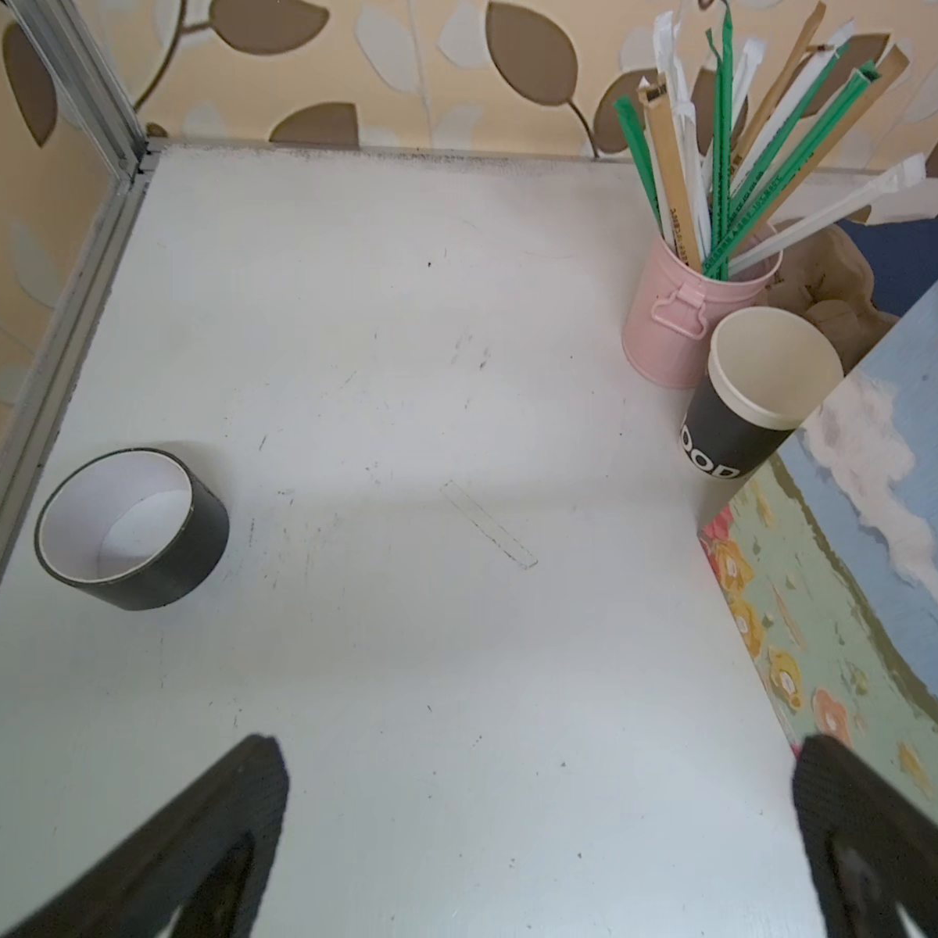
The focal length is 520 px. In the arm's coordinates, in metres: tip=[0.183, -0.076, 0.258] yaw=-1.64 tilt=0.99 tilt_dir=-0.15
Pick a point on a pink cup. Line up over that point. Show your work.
Pink cup: pixel (682, 301)
Spot straight below the gripper: (484, 784)
Offset right in the image ≈ 0.130 m
Offset up in the image ≈ 0.294 m
Image right, in the arm's axes = (cos(yaw), sin(yaw)) = (cos(-1.64), sin(-1.64)) = (-0.069, -0.998)
Image up, in the arm's axes = (-sin(yaw), cos(yaw)) = (0.998, -0.069)
Move = offset right × image right + offset up × image up = 0.130 × (-0.069, -0.998) + 0.294 × (0.998, -0.069) = (0.284, -0.150) m
Goal = tip + move = (0.183, -0.076) + (0.284, -0.150) = (0.467, -0.226) m
Distance to move = √(0.284² + (-0.150)²) = 0.321 m
Lined up already (within 0.02 m)? 0.321 ≥ 0.02, so no
